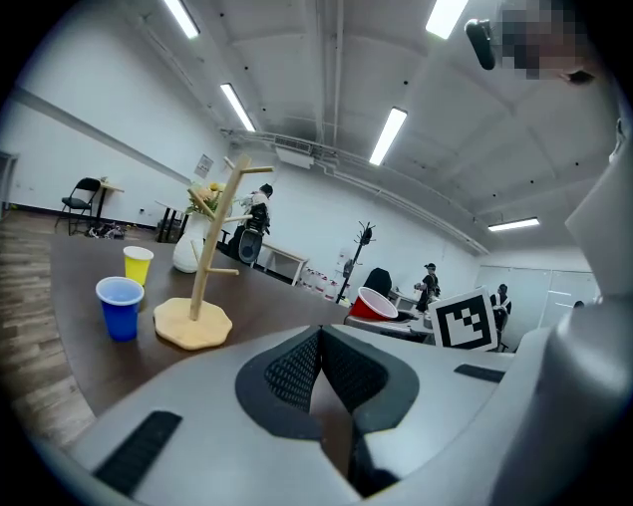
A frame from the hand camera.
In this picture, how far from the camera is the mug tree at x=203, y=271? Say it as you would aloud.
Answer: Twenty-three centimetres.
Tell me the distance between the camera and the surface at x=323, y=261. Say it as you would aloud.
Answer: Three hundred forty centimetres.
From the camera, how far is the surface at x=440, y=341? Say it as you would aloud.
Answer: Eleven centimetres.
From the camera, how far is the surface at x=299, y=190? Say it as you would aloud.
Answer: Three hundred fifty-three centimetres.
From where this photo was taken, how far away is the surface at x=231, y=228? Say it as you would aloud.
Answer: Three hundred fifty-four centimetres.
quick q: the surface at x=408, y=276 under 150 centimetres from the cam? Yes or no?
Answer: No.
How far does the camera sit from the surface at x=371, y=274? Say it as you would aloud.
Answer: Three hundred sixteen centimetres.
